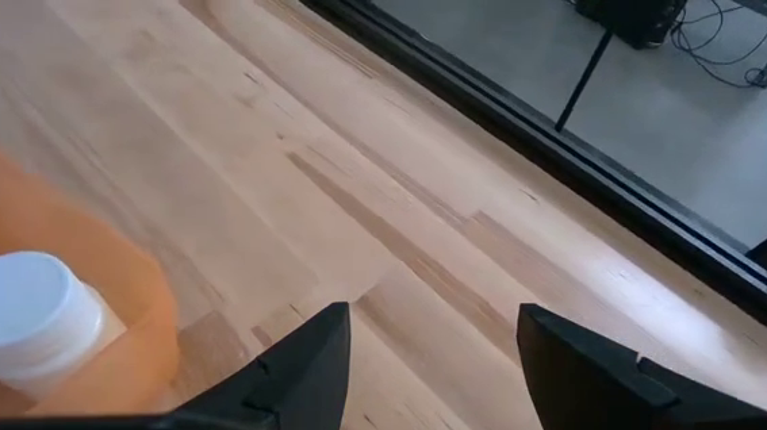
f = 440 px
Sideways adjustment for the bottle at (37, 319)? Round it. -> left by 12 centimeters
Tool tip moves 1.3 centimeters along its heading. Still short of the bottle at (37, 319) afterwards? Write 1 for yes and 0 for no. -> 1
